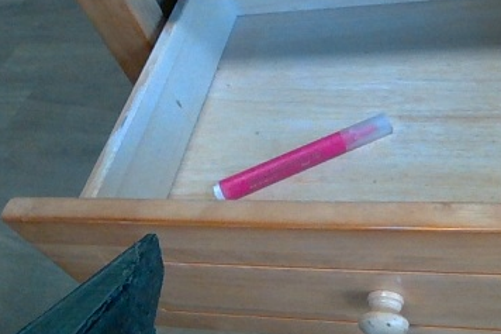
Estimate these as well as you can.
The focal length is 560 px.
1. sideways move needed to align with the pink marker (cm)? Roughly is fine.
3 cm left
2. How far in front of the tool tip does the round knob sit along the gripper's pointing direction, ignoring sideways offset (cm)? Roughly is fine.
12 cm
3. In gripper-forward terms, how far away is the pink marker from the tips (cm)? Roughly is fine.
25 cm
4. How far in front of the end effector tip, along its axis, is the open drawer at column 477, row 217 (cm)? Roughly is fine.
10 cm
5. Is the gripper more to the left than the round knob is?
yes
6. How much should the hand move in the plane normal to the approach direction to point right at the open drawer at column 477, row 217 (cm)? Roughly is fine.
5 cm right; 8 cm down
